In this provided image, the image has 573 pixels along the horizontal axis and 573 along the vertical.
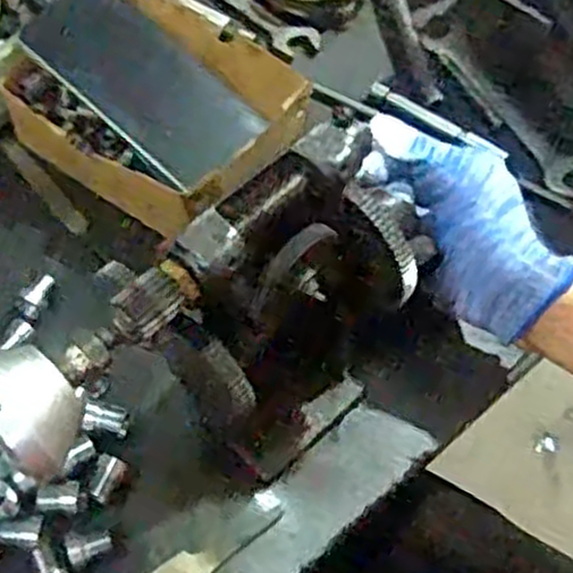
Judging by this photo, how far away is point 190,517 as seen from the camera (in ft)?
1.405

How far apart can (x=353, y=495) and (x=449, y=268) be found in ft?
0.434

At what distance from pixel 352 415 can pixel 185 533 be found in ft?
0.379

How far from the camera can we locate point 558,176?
1.915 feet

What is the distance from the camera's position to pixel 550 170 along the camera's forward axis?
0.586 metres

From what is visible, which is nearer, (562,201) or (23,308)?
(23,308)

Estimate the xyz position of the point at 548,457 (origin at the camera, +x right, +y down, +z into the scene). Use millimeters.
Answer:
(353, 235, 1153)

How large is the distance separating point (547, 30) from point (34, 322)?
398mm

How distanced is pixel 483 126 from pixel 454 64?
0.061 meters

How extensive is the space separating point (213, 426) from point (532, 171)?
287mm

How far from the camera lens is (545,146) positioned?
1.992 ft

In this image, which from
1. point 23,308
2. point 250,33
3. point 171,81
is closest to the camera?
point 23,308

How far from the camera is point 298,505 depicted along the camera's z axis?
44.5 cm

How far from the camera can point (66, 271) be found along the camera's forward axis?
20.31 inches

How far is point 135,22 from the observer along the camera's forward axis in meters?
0.563

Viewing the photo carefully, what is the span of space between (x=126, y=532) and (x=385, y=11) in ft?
1.414

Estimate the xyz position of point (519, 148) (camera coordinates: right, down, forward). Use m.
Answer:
(0.157, -0.092, 0.602)

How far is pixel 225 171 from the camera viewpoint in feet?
1.686

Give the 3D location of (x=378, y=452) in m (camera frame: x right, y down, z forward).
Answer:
(0.051, 0.093, 0.467)

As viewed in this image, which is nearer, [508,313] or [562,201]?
[508,313]

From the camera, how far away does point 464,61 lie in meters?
0.646

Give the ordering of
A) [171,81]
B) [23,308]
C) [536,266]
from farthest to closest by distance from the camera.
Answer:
[171,81] > [23,308] > [536,266]

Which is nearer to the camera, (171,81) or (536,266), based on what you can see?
(536,266)
